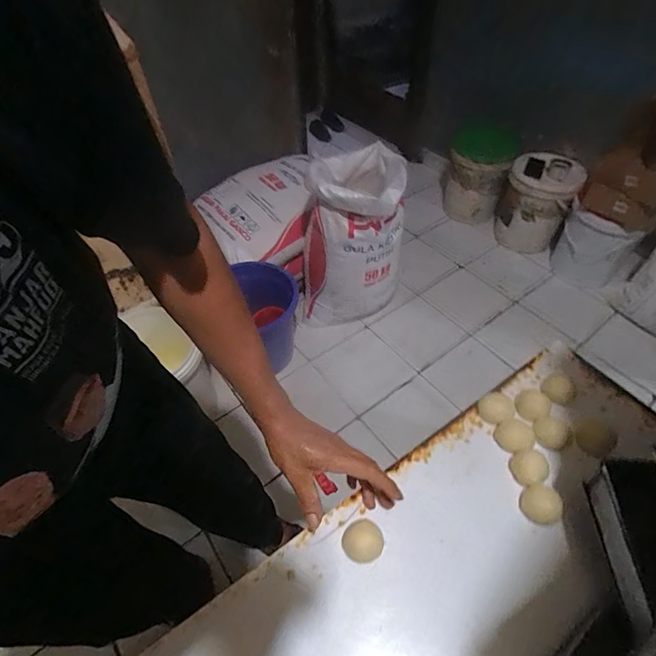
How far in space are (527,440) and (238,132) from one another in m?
1.639

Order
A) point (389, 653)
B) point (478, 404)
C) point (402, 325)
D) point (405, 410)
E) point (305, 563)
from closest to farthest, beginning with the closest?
point (389, 653) < point (305, 563) < point (478, 404) < point (405, 410) < point (402, 325)

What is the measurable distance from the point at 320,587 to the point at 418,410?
1.172m

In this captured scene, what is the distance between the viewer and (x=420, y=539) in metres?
0.480

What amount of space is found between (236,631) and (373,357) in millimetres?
1275

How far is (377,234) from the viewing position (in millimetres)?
1345

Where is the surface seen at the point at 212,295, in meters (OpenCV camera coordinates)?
(-0.119, -0.033, 0.411)

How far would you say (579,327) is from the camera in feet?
5.770

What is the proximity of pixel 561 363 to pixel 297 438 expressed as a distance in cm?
43.5

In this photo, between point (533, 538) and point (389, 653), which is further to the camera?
point (533, 538)

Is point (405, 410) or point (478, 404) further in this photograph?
point (405, 410)

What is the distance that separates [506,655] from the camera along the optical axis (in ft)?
1.297

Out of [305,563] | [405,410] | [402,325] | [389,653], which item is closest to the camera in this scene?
[389,653]

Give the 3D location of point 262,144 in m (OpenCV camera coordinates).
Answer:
(-0.288, -0.801, 1.755)

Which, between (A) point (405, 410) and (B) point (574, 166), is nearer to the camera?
(A) point (405, 410)

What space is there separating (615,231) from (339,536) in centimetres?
168.5

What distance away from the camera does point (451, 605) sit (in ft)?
1.430

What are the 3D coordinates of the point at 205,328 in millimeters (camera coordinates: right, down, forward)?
(-128, 1, 418)

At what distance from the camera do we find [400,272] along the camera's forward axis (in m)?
1.945

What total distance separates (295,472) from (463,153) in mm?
2130

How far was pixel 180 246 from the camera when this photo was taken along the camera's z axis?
1.208 feet

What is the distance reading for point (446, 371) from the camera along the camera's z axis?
160.9cm

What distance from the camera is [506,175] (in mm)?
1855
